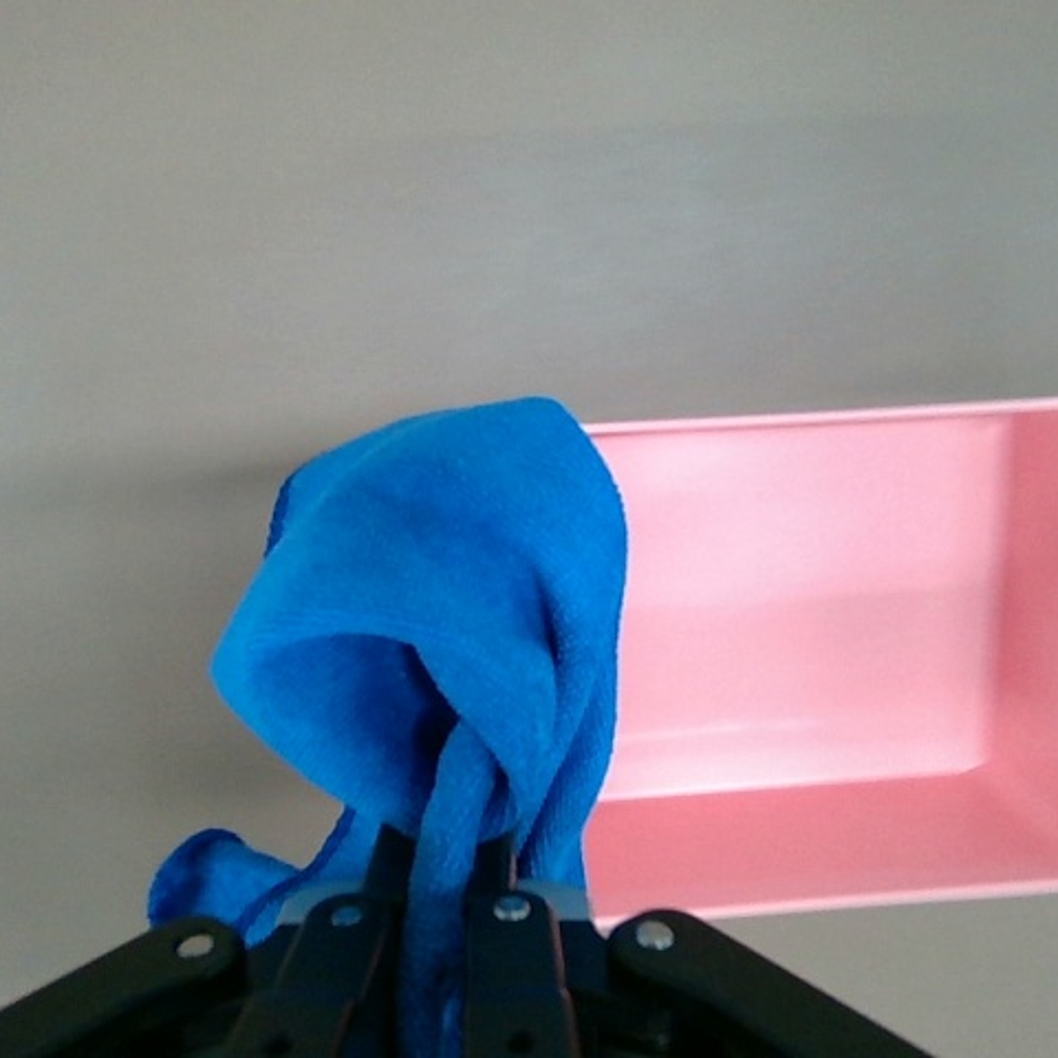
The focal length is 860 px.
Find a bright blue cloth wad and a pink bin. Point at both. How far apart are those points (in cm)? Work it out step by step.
Bright blue cloth wad: pixel (463, 688), depth ≈ 12.4 cm
Pink bin: pixel (884, 651), depth ≈ 49.3 cm
Offset in the image plane ≈ 23.1 cm
Depth offset = 49.3 − 12.4 = 36.9 cm
Straight-line distance = √(offset in the image plane² + depth offset²) = √(23.1² + 36.9²) = 43.5 cm
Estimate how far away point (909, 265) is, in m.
0.448
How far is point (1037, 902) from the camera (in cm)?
53.7
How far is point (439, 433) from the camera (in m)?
0.146
